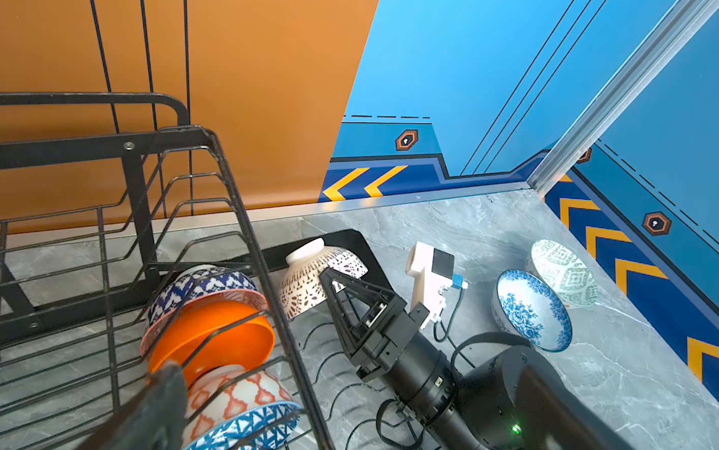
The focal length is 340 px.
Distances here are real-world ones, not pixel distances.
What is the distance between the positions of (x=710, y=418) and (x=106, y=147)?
85.8 centimetres

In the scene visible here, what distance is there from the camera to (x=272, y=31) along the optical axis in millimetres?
351

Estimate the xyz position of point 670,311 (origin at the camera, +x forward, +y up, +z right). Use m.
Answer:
(0.691, -0.154, 0.605)

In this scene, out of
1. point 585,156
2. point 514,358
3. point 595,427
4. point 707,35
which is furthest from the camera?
point 585,156

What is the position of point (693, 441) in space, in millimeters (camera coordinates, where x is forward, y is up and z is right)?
(535, -290, 486)

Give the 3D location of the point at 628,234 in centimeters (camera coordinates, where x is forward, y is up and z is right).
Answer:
(73.0, -1.4, 56.5)

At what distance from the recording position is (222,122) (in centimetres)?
41.2

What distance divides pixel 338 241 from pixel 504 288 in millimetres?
285

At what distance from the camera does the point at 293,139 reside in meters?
0.48

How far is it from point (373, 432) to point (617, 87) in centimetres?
75.1

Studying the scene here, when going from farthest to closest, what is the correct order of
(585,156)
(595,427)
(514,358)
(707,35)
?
1. (585,156)
2. (707,35)
3. (514,358)
4. (595,427)

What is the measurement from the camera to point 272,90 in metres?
0.41

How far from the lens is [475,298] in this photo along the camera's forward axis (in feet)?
1.85

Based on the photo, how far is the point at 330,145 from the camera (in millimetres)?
513

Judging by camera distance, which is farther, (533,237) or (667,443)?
(533,237)

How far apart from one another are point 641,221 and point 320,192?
0.66 meters

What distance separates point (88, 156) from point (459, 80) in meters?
0.48

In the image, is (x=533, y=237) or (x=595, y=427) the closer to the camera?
(x=595, y=427)

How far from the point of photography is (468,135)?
63.7 cm

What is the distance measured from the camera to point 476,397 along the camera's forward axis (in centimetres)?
27.6

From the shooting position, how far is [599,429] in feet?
0.25

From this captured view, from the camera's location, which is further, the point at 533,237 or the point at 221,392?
the point at 533,237

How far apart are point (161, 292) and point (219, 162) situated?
16.3cm
